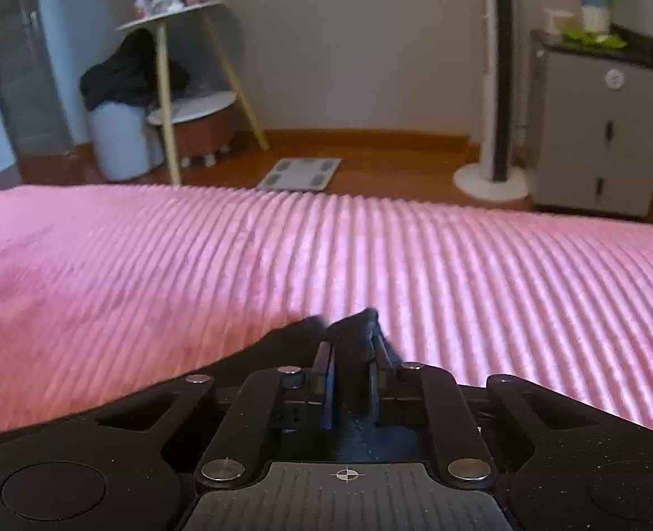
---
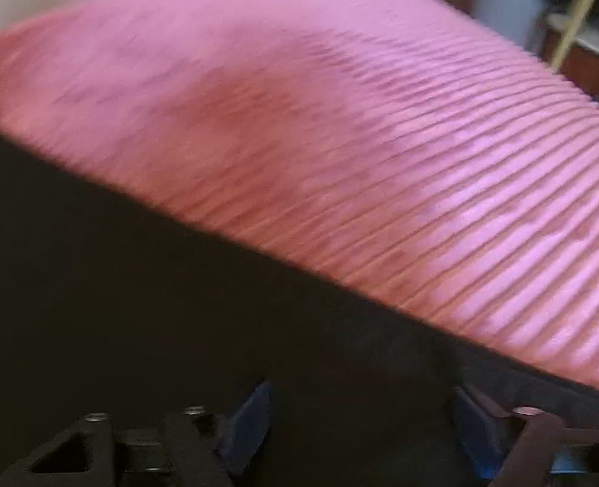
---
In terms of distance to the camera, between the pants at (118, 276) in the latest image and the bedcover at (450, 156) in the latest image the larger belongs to the bedcover.
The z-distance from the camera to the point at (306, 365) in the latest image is 169 millimetres.
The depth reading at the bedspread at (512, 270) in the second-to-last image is 265 millimetres.
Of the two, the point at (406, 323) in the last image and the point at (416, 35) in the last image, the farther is the point at (416, 35) in the last image.
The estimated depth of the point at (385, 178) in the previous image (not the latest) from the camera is 1540 millimetres.
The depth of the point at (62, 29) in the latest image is 466 millimetres.
